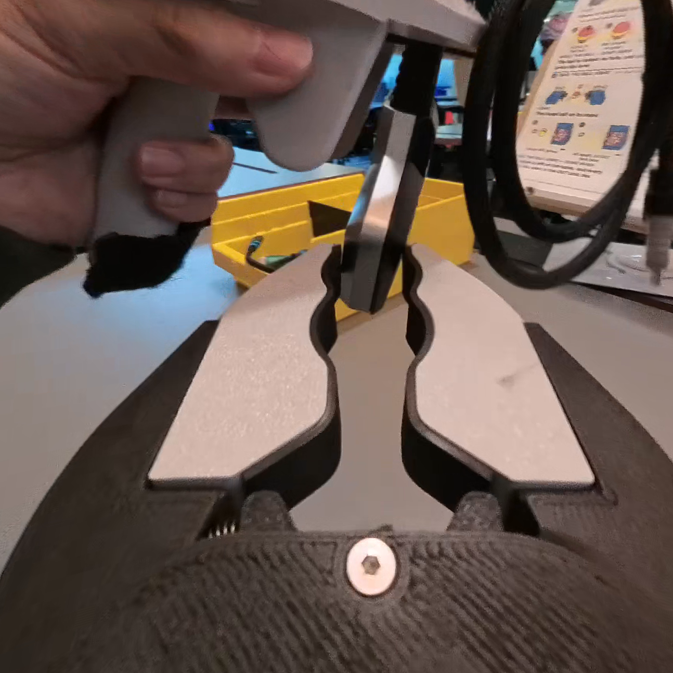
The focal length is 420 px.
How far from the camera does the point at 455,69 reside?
6.372ft

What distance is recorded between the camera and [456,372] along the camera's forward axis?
0.082m

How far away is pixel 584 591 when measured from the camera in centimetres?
5.1

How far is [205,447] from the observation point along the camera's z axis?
0.073 meters

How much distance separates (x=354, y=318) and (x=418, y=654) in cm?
40.7

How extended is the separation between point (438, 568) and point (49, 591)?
0.047 m

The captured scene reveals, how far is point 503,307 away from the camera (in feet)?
0.315

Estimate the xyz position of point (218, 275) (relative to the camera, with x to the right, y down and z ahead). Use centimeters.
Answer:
(-15.7, -8.9, 57.7)

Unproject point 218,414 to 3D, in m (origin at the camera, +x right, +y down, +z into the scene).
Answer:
(-0.020, 0.012, 0.078)

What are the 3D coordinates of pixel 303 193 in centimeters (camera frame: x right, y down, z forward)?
(-4.5, -20.8, 57.7)

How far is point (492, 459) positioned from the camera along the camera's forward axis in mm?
68

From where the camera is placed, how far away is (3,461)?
12.66 inches

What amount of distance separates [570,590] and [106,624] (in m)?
0.052

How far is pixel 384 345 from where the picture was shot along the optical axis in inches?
15.89

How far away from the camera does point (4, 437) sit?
341 mm
